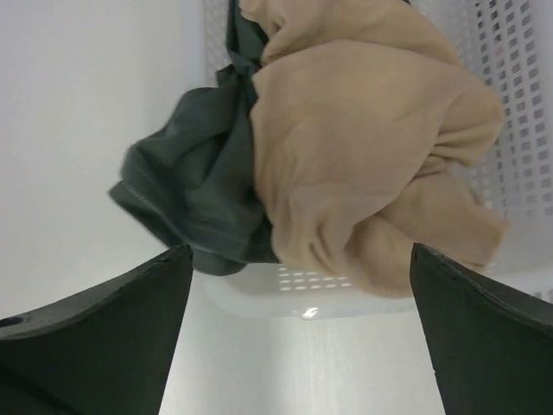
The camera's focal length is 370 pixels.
What side-to-side motion aligns the claw with the tan cloth at <374, 111>?
1. 5.3 centimetres right
2. 5.3 centimetres left
1
How far must you still advance to be level with the tan cloth at <374, 111>?
1. 3.4 centimetres
2. 29.7 centimetres
3. 14.4 centimetres
4. 7.0 centimetres
3
